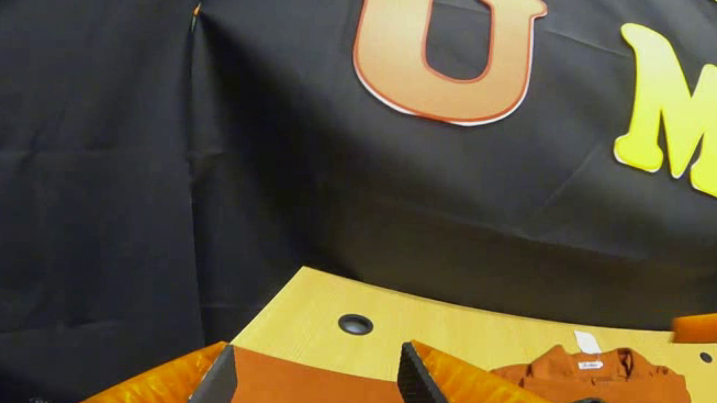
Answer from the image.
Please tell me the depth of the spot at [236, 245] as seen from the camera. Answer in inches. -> About 24.2 in.
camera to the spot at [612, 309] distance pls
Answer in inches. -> Roughly 21.3 in from the viewpoint.
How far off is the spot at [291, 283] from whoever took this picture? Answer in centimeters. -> 58.4 cm.
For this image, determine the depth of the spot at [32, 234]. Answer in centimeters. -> Its depth is about 34.1 cm.
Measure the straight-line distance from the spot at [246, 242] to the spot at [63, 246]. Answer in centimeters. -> ~32.9 cm
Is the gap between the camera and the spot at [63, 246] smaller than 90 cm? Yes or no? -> Yes
